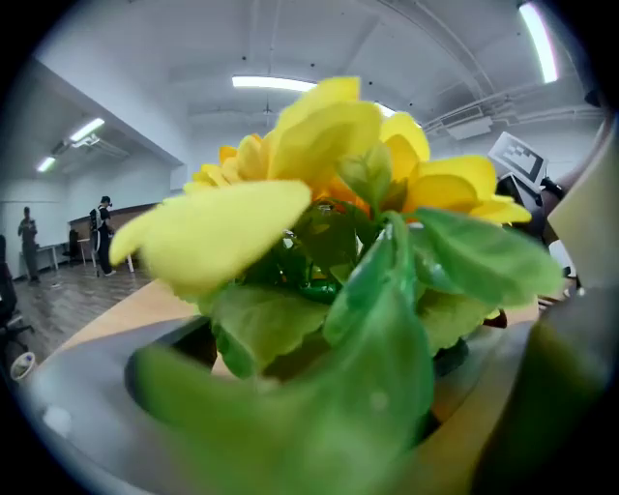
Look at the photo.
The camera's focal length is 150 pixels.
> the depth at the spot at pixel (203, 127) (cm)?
~222.0 centimeters
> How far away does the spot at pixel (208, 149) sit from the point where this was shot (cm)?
~238.9 centimeters
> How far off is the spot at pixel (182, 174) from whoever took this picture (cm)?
~219.9 centimeters
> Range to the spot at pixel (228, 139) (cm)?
~246.6 centimeters
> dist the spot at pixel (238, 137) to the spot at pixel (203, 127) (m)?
~0.881 meters
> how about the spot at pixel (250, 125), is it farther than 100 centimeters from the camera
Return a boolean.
true
